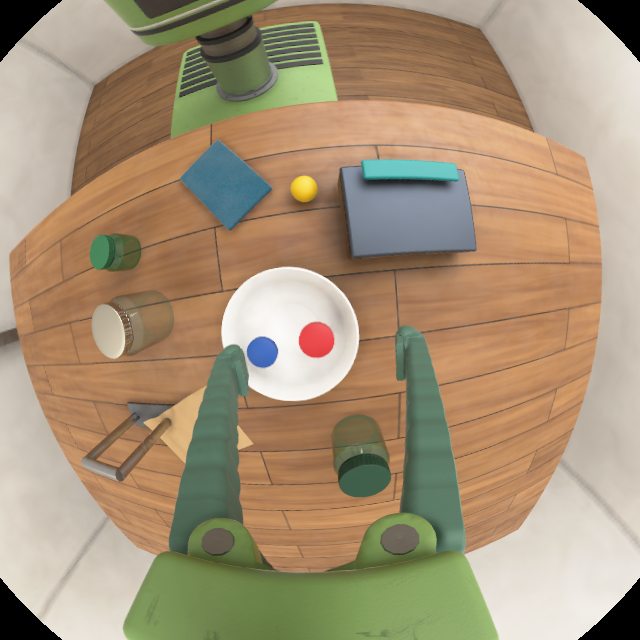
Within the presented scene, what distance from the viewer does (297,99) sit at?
1.657 feet

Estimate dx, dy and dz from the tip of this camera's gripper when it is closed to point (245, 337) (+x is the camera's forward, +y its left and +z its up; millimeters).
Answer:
(117, 108, 8)

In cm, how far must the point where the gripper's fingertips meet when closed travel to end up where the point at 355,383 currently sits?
17.5

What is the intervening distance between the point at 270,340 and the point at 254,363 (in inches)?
1.46

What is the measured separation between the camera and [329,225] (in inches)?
13.19

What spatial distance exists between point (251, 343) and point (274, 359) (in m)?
0.035

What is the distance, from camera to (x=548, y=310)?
0.355 meters

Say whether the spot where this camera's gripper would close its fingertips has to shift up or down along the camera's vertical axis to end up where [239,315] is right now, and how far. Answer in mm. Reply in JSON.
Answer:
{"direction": "up", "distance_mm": 40}

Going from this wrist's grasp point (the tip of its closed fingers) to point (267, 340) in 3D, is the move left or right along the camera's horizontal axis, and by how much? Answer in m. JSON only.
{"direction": "left", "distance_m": 0.065}

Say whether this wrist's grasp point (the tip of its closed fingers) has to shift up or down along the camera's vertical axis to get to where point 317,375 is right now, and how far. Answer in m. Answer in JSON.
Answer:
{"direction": "down", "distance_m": 0.047}

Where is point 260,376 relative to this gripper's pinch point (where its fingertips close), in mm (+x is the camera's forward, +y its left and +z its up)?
(114, 86, -48)

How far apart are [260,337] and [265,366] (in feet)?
0.124

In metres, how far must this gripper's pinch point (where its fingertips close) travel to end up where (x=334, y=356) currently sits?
0.123

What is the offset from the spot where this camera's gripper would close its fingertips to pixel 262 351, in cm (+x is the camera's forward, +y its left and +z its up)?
(6.9, 7.1, -0.5)

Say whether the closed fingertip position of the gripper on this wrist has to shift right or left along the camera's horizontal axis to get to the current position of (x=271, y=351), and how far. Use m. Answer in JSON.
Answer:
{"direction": "left", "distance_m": 0.060}

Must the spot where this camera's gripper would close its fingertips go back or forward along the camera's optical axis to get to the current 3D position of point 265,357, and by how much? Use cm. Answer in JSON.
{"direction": "forward", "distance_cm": 7.0}

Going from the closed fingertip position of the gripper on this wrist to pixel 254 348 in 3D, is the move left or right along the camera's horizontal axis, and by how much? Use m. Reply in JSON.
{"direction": "left", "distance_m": 0.082}

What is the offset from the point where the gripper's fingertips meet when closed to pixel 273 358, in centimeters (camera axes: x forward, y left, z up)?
(7.2, 5.8, -1.4)

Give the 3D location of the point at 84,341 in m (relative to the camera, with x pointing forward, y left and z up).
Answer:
(0.376, 0.529, -0.048)

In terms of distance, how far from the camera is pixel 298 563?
0.524 meters
